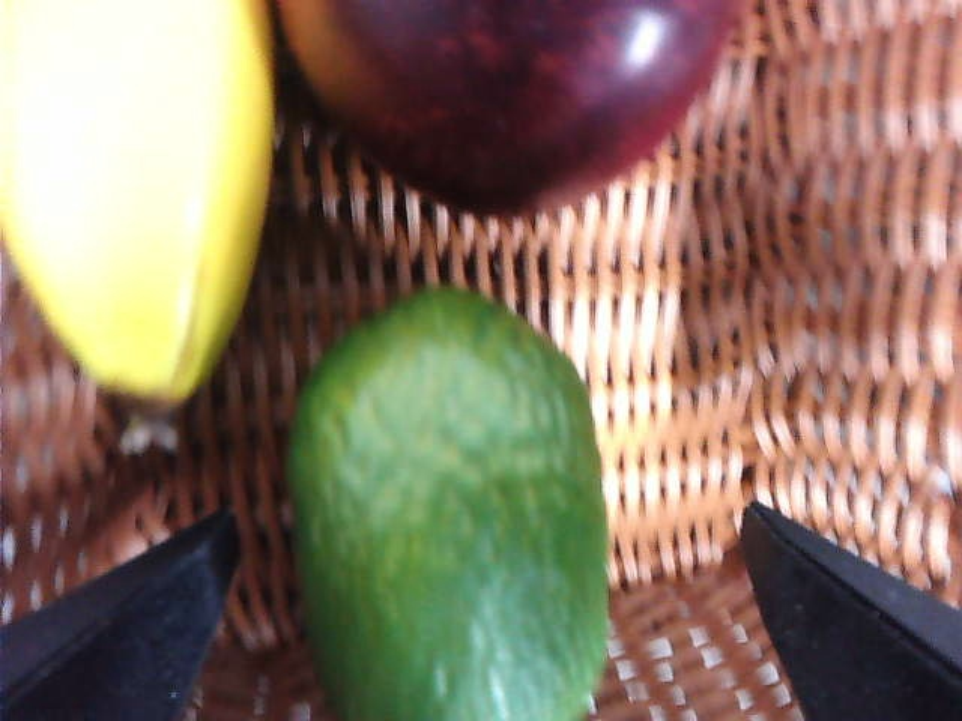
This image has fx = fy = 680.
If a tracker's offset is estimated x minus true x (rightward positive), and it put the estimate on the dark maroon round fruit at <504, 83> when the truth was the yellow banana, is the offset negative or positive?
Answer:
Positive.
If things can only be pushed leftward in the camera's view, which of the avocado or the yellow banana should be pushed to widen the gap between them?
Answer:
The yellow banana.
Working up from the photo's lower edge, would the dark maroon round fruit at <504, 83> be met later than the avocado?
Answer:
Yes.
